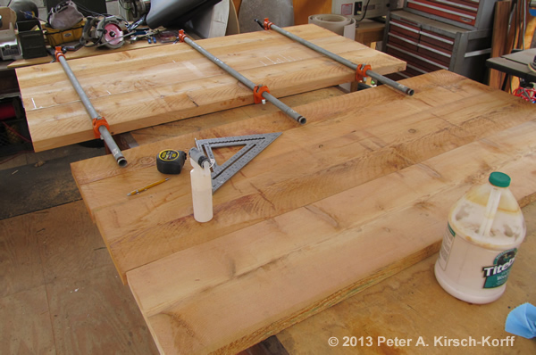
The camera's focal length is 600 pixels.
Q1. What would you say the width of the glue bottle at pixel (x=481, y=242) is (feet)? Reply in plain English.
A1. Maybe 0.6 feet.

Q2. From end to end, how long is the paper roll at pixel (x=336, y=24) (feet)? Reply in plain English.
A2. I make the paper roll at pixel (x=336, y=24) about 0.9 feet.

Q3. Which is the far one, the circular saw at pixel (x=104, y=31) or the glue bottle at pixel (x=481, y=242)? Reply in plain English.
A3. The circular saw is deeper.

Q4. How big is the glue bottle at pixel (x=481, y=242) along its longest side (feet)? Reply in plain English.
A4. About 1.0 feet, I think.

